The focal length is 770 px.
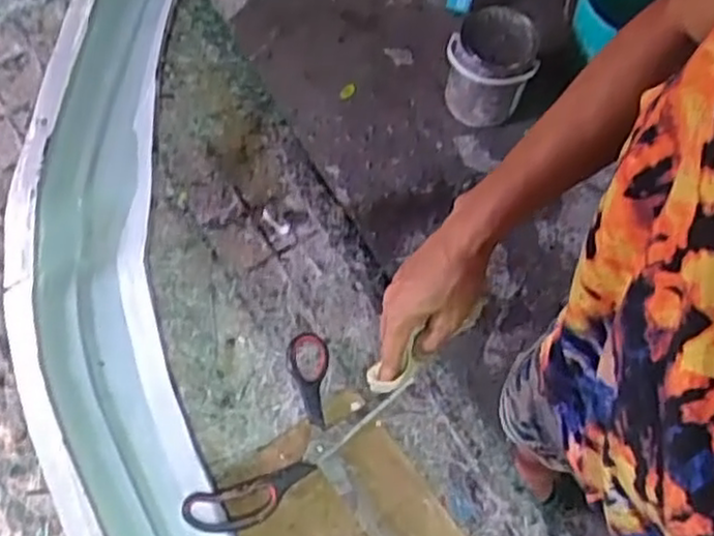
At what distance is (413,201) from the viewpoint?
168.4 centimetres

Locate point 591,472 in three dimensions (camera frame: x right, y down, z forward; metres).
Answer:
(0.191, 0.167, 0.627)

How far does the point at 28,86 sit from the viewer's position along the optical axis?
817 mm

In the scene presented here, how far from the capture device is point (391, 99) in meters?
1.816

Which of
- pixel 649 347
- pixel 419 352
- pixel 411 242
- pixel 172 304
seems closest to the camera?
pixel 649 347

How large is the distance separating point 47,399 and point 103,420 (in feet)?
0.180

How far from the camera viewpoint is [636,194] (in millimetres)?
450

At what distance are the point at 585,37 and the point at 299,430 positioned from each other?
1285mm

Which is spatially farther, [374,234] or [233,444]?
[374,234]

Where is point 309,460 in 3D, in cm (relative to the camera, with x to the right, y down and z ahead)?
(-4.2, 17.3, 69.0)

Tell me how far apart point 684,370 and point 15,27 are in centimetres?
74.6

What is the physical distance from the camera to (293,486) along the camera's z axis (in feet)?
2.240

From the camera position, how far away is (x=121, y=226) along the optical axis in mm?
754

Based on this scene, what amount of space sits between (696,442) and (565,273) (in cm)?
121.6

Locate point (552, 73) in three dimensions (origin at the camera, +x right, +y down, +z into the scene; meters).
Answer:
(0.442, -0.439, 1.763)

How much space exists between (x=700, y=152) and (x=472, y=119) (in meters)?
1.413

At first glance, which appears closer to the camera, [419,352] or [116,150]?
[419,352]

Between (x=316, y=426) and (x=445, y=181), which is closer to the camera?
(x=316, y=426)

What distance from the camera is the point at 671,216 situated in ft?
1.274

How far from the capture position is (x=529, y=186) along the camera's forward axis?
0.579 meters

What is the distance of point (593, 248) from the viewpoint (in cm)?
52.8

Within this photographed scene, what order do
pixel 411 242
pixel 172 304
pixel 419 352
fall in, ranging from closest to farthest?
pixel 419 352 < pixel 172 304 < pixel 411 242

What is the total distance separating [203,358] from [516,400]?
15.11 inches
